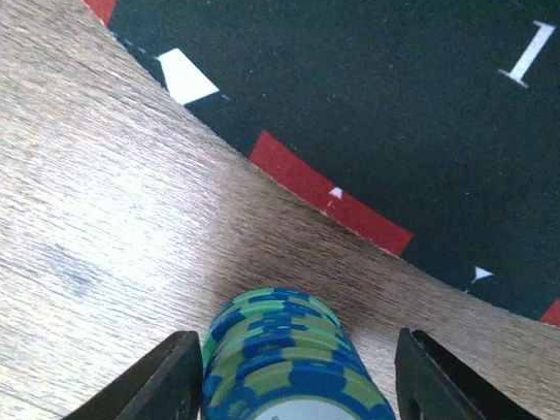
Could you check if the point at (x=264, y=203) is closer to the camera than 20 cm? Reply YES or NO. YES.
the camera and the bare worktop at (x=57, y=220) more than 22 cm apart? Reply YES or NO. NO.
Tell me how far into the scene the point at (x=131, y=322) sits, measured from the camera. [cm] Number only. 11.2
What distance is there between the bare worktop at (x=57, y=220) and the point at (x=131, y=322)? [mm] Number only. 34
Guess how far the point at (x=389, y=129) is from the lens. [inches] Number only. 3.6
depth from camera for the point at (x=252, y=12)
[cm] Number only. 8.7
